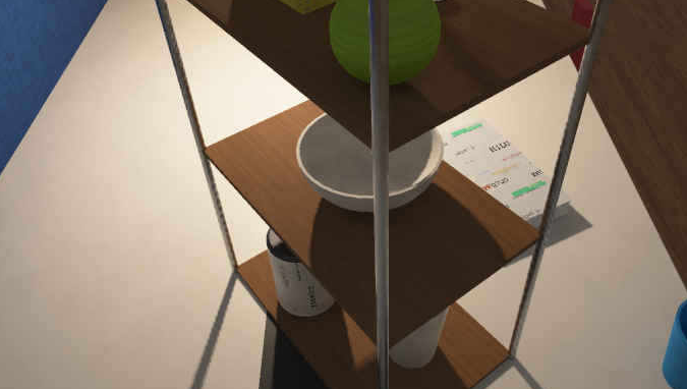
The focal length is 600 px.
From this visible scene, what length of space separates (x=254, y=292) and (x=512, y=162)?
40.2cm

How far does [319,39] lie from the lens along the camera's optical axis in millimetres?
400

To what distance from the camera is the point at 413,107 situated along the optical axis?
0.341m

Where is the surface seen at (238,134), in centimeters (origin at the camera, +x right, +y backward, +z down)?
(-11.3, -65.0, -6.4)

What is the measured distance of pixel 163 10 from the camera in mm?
520

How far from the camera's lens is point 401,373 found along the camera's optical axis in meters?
0.661

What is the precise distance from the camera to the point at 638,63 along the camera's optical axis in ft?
8.118

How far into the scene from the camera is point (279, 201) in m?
0.576

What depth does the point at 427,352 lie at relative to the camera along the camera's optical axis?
64.3 cm

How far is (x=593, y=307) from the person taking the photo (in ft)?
2.346

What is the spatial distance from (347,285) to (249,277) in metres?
0.291

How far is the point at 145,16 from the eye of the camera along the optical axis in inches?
50.45

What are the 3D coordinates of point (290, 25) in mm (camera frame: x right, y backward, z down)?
(-37, -414, -116)

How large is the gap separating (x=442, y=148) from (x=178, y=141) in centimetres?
56.1

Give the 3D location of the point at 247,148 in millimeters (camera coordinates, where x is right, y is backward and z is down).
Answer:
(-100, -634, -49)
